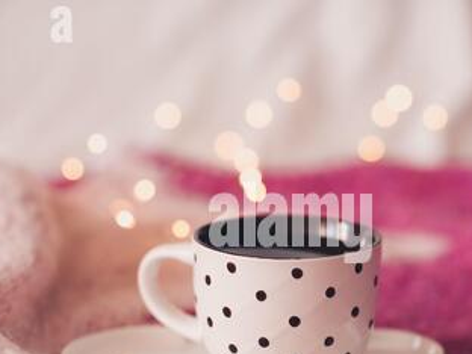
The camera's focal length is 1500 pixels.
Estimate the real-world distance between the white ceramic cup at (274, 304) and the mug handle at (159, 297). 9.0 cm
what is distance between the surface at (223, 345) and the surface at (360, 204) 34.9 cm
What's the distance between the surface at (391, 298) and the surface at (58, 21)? 40.8 cm
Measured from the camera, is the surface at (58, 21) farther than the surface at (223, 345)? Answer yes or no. yes
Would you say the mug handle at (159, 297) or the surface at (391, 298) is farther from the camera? the surface at (391, 298)
